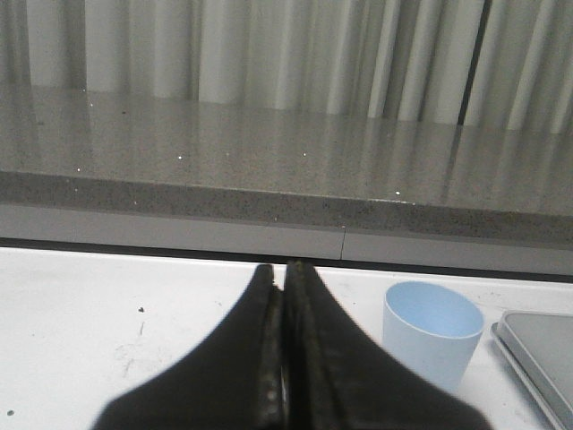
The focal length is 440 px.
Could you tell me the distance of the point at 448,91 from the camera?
114.3cm

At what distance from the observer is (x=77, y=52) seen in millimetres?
1104

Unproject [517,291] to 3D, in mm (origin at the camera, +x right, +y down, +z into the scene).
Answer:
(286, 120, 551)

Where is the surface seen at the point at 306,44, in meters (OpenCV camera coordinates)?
(0.049, -0.381, 1.114)

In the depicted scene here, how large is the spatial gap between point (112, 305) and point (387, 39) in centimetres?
91.0

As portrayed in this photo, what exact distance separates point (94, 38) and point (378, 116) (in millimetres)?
727

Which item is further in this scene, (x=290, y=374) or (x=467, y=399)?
(x=467, y=399)

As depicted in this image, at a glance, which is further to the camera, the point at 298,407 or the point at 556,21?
the point at 556,21

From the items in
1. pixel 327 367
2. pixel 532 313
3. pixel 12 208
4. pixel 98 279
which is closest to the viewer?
pixel 327 367

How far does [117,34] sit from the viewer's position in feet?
3.516

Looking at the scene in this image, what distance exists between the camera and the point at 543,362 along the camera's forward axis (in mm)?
366

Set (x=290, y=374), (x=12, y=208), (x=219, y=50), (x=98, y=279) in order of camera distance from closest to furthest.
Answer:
(x=290, y=374) < (x=98, y=279) < (x=12, y=208) < (x=219, y=50)

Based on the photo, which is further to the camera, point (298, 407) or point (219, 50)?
point (219, 50)

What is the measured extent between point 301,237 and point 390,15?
0.741 meters

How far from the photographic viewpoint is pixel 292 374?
8.9 centimetres

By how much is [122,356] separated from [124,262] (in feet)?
0.557

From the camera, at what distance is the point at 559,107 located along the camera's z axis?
116.3cm

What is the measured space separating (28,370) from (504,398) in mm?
393

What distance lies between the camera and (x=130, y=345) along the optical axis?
393mm

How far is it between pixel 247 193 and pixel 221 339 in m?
0.447

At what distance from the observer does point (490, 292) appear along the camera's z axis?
0.543 meters

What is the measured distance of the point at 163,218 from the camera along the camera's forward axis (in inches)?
21.23

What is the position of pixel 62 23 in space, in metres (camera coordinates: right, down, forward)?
(-0.542, -0.413, 1.067)
